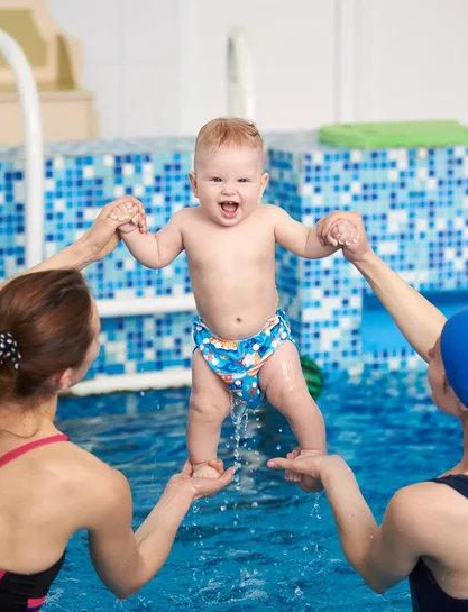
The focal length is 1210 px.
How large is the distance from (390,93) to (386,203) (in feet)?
13.5

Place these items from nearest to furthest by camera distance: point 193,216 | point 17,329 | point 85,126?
point 17,329, point 193,216, point 85,126

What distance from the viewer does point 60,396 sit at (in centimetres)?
669

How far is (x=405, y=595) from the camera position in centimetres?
456

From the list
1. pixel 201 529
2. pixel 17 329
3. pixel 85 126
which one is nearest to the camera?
pixel 17 329

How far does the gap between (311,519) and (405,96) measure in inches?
256

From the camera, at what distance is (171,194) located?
6864 mm

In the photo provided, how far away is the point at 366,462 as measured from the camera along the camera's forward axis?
19.1 feet

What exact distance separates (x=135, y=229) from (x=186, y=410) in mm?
3017

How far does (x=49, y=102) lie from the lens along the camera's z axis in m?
9.62

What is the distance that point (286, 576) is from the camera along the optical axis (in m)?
4.70

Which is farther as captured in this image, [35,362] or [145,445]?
[145,445]

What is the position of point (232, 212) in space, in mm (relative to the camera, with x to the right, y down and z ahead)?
(-4, -293, 3798)

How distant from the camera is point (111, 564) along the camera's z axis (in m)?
3.01

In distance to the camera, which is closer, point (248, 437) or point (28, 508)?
point (28, 508)

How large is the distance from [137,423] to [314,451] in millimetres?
2533

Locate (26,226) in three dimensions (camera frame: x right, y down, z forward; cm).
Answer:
(-106, -41, 618)

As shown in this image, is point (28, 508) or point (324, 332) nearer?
point (28, 508)

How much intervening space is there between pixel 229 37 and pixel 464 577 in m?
4.34

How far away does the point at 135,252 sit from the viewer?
3.71 m

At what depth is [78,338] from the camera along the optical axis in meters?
2.77

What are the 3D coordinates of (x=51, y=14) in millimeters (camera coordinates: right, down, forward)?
(-1517, -2420, 10018)

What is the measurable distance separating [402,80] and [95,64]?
2.77 metres
